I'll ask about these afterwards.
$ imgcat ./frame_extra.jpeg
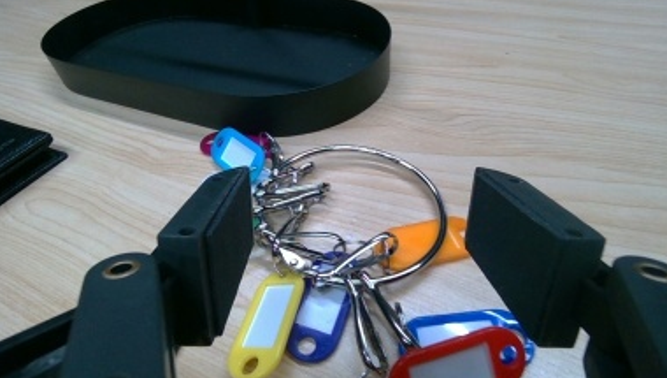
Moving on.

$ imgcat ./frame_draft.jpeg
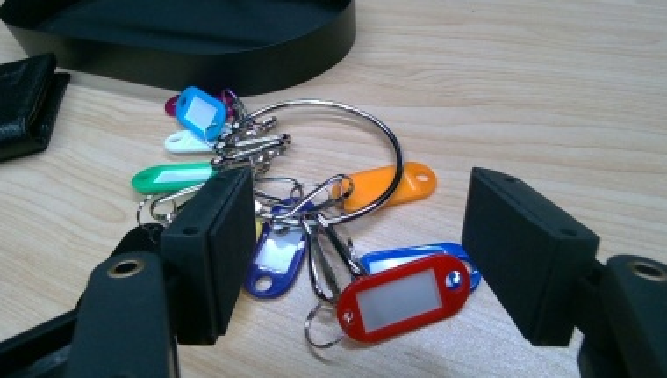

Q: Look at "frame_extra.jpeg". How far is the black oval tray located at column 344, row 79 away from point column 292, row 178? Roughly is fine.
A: 7cm
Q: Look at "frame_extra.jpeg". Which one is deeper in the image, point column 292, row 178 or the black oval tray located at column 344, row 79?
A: the black oval tray located at column 344, row 79
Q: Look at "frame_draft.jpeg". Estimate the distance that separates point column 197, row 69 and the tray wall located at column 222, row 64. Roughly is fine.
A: 2cm
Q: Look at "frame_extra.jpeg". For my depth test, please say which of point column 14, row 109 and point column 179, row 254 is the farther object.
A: point column 14, row 109
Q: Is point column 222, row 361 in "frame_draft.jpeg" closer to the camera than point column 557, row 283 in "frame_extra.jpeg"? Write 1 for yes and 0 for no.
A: 0
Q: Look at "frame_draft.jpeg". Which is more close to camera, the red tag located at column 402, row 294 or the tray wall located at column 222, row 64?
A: the red tag
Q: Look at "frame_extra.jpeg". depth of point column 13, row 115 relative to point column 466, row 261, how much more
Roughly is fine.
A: 11cm
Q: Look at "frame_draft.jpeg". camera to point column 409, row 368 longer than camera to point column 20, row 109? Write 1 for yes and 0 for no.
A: 0
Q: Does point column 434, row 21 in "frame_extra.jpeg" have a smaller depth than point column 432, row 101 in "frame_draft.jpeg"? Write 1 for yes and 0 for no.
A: 0
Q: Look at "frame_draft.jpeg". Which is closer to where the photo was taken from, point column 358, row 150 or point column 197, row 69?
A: point column 358, row 150
